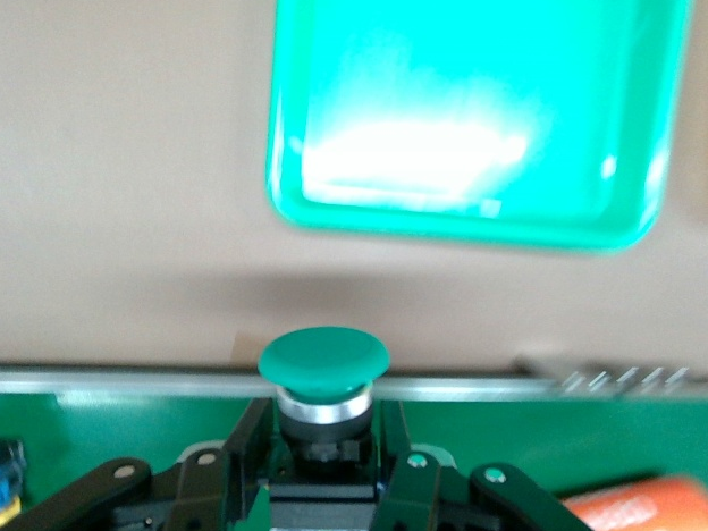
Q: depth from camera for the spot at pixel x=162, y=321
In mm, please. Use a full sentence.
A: The distance from the camera to the spot at pixel x=162, y=321 is 317 mm.
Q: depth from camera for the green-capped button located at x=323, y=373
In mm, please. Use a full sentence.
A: The distance from the camera to the green-capped button located at x=323, y=373 is 128 mm.
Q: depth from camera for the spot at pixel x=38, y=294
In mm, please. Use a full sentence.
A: The distance from the camera to the spot at pixel x=38, y=294 is 316 mm.
